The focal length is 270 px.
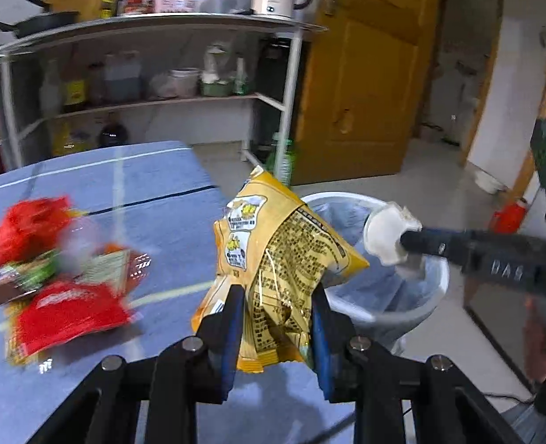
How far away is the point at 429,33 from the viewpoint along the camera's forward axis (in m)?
1.046

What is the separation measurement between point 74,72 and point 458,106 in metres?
3.964

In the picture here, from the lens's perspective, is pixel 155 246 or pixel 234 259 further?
pixel 155 246

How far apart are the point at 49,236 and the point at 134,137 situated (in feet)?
3.778

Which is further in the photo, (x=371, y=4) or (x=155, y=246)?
(x=371, y=4)

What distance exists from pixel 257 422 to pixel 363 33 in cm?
130.1

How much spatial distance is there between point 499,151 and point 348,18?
1.876 m

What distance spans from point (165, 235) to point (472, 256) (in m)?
0.271

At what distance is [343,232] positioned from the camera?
17.51 inches

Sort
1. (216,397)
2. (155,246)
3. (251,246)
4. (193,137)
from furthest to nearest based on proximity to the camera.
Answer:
(193,137), (155,246), (251,246), (216,397)

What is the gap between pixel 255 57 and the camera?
3.723 ft

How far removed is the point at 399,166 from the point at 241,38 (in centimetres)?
117.9

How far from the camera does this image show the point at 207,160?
1.380m

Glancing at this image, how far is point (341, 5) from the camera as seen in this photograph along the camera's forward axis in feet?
2.665

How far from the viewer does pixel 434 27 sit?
1.029 m

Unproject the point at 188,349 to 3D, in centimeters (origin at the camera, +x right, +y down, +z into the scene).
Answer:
(-2.5, 3.8, 7.2)

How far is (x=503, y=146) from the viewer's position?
1.656 m

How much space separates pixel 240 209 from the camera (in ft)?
0.453

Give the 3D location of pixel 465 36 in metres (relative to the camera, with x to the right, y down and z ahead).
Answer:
(2.371, -2.286, 2.111)

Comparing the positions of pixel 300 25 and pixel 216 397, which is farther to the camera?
pixel 300 25

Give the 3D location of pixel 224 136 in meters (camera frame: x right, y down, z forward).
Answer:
(-0.254, -0.450, 1.375)

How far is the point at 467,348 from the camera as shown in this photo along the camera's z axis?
61.2cm

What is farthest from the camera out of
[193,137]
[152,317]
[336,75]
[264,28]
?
[193,137]
